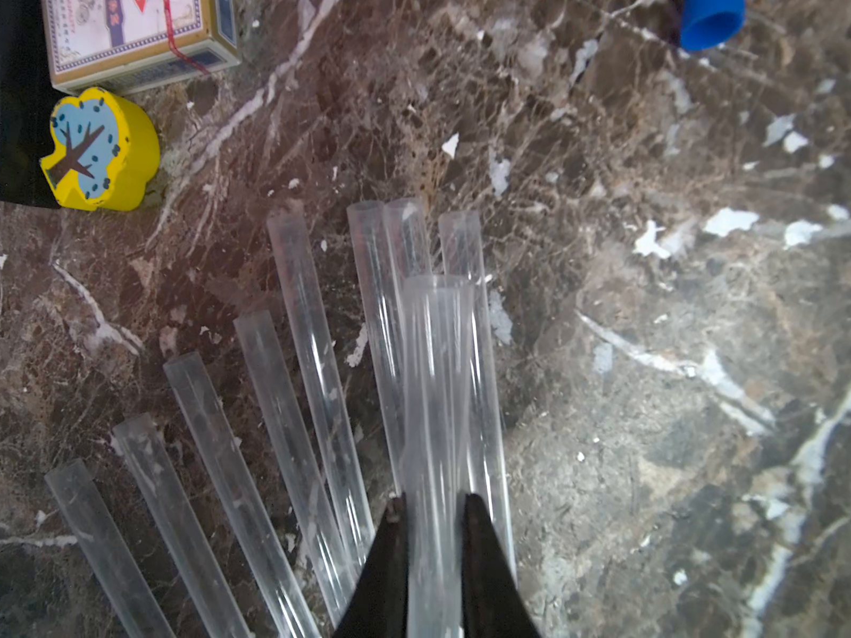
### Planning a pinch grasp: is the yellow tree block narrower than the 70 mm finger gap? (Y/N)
Y.

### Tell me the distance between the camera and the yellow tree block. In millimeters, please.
Roughly 163 mm.

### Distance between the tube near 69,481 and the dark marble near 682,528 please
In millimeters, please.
Roughly 304 mm.

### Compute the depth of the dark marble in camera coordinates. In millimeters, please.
Roughly 131 mm.

